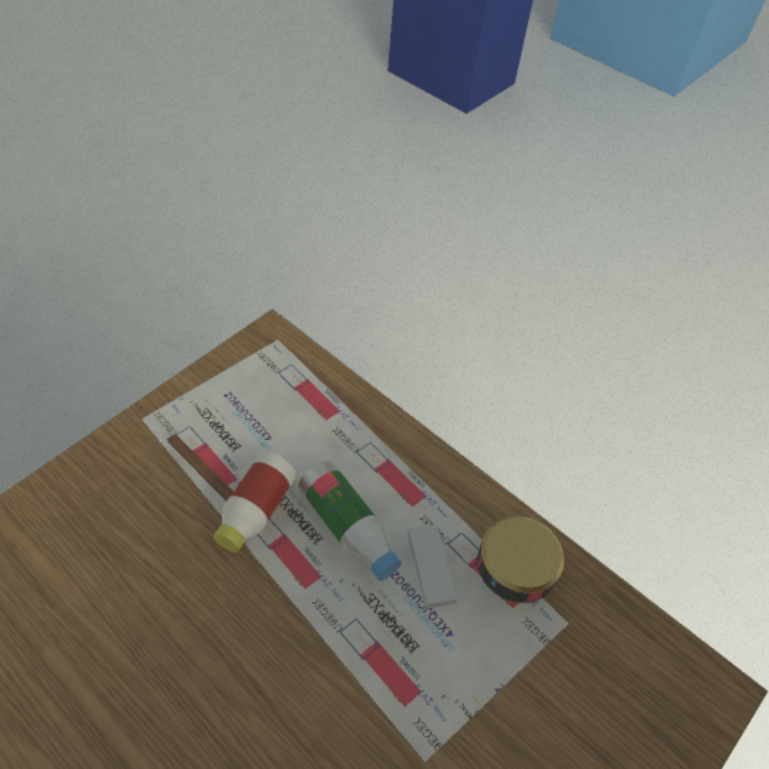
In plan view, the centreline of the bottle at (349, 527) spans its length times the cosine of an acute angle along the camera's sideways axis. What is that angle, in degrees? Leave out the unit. 53
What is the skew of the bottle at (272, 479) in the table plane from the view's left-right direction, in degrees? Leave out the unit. 65
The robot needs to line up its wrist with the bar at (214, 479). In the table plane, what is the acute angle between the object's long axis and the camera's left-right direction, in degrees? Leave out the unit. 44
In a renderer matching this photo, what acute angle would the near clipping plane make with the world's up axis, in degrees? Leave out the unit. 52
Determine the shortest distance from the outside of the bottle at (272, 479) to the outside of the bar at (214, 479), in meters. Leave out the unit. 0.01
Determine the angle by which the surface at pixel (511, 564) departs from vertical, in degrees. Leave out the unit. 90
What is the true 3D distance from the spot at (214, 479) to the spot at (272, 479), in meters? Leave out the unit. 0.08
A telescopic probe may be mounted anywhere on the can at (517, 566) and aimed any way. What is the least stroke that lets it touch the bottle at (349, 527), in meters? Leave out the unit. 0.08
